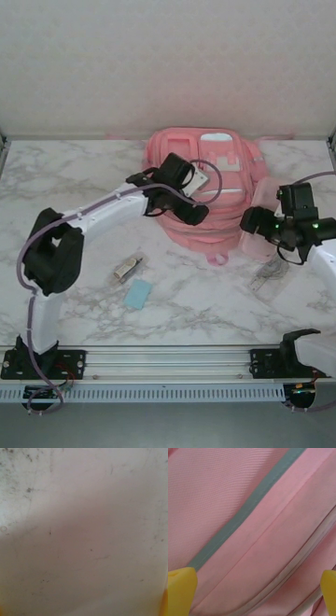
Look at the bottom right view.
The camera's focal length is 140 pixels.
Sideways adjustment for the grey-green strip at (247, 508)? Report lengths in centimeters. left by 1.0 centimeters
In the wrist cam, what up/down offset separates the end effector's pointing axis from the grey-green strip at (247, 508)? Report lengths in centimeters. up by 4.2 centimeters
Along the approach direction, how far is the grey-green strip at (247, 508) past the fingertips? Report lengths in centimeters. 3.6 centimeters
